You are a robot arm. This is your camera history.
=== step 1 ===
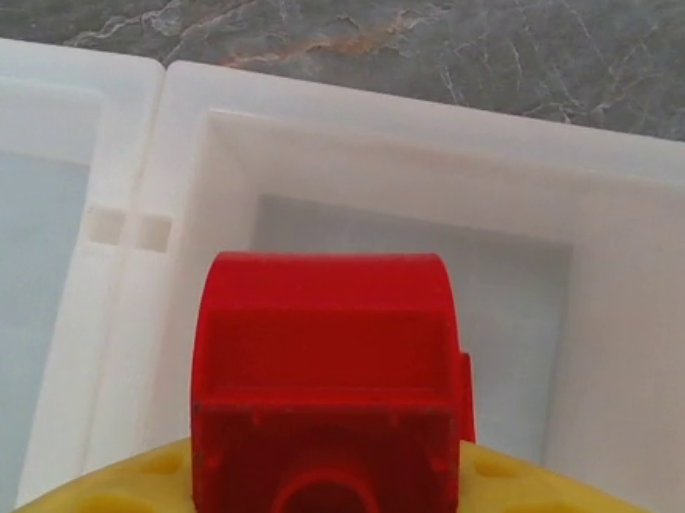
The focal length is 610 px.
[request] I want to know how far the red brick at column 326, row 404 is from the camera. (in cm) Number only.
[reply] 6.3
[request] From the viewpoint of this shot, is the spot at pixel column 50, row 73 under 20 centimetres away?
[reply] yes
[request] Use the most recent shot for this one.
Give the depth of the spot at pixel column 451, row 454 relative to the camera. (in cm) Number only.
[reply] 6.5
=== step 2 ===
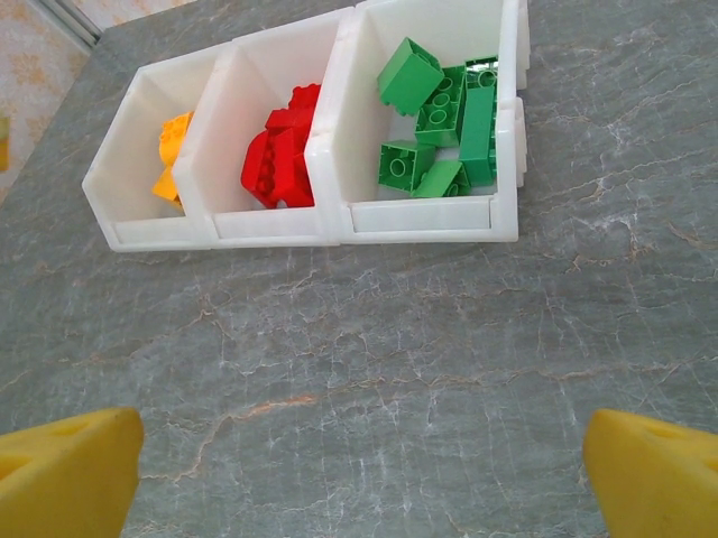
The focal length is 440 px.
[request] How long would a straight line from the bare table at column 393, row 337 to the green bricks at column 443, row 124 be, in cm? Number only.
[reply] 15.8
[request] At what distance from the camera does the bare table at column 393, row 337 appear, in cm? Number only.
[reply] 29.4
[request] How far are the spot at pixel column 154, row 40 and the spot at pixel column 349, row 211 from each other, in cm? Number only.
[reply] 54.2
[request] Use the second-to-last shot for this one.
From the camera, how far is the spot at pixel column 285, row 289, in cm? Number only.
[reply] 6.9
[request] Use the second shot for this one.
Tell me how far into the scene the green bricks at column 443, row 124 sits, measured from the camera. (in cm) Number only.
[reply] 32.0
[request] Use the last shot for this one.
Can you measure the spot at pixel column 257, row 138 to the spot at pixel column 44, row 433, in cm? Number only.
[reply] 33.9
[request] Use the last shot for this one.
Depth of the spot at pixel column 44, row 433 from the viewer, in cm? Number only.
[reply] 7.7
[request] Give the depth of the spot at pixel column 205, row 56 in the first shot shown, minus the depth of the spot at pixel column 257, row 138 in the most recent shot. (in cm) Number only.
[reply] -18.1
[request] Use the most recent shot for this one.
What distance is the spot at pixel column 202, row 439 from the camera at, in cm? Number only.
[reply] 31.9
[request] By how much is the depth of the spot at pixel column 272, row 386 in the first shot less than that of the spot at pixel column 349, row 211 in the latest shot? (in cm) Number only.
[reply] 22.7
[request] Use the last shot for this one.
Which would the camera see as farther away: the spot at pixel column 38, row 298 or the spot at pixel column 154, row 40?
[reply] spot at pixel column 154, row 40
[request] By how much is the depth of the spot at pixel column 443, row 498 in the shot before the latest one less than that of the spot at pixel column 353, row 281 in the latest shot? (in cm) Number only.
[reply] 25.5
